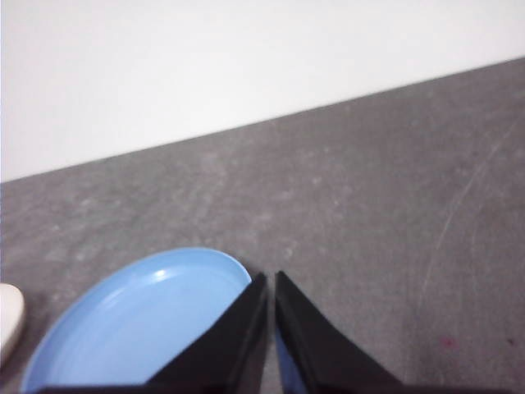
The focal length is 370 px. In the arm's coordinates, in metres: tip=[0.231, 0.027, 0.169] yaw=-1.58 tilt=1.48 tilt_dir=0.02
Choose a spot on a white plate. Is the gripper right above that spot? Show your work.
White plate: at (9, 319)
Spot straight below the gripper: below the picture
Gap right in the picture: about -0.333 m
Gap up in the picture: about 0.197 m
Picture right, in the arm's axes = (cos(yaw), sin(yaw)) = (cos(-1.58), sin(-1.58)) = (-0.009, -1.000)
Picture up, in the arm's axes = (-sin(yaw), cos(yaw)) = (1.000, -0.009)
Move = gap right * picture right + gap up * picture up = -0.333 * (-0.009, -1.000) + 0.197 * (1.000, -0.009) = (0.200, 0.331) m
Goal = tip + move = (0.231, 0.027) + (0.200, 0.331) = (0.431, 0.358) m
Distance to move = sqrt(0.200^2 + 0.331^2) = 0.387 m
Lined up (within 0.02 m)? 0.387 >= 0.02, so no
